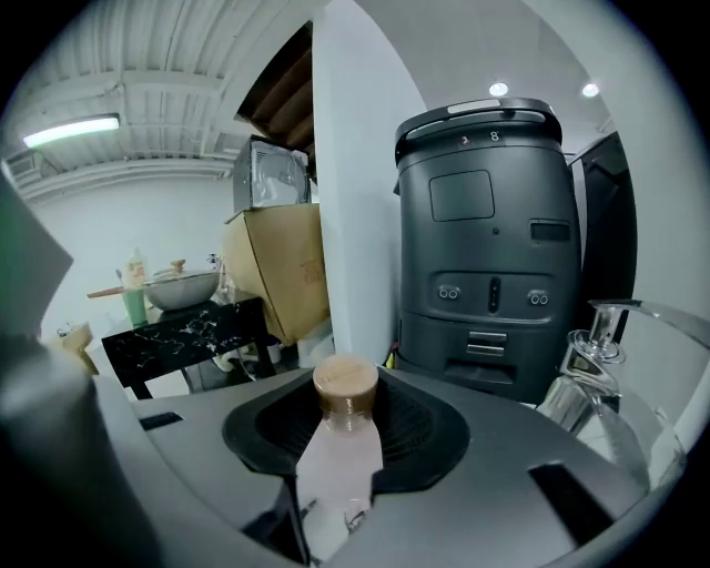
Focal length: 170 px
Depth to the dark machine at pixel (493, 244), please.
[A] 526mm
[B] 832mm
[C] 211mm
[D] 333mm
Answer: [D] 333mm
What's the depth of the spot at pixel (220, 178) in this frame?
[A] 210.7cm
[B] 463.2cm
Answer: [A] 210.7cm
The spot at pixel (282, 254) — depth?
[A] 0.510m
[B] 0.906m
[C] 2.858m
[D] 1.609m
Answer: [A] 0.510m
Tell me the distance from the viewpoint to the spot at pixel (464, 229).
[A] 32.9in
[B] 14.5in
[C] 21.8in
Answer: [B] 14.5in
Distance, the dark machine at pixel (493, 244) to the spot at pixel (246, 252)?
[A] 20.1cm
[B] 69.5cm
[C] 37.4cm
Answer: [B] 69.5cm
